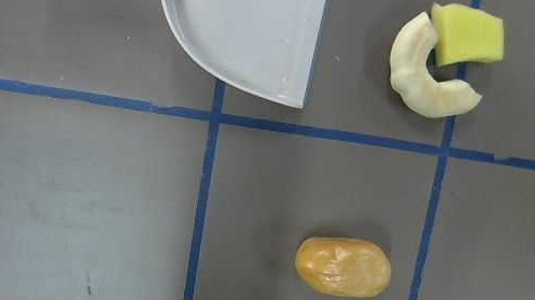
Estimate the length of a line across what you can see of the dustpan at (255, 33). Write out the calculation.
Real span ~ 13.9 cm
Edge pixels: (173, 33), (318, 33)
Span in pixels = 318 - 173 = 145 px
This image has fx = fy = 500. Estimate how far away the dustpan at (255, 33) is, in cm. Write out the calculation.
Depth = focal length * real span / span in pixels = 500 * 13.9 / 145 = 47.9 cm
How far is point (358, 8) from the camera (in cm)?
49.1
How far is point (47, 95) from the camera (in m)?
0.49
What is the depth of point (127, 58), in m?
0.48
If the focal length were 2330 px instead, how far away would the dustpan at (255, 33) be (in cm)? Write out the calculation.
Depth = focal length * real span / span in pixels = 2330 * 13.9 / 145 = 223.4 cm
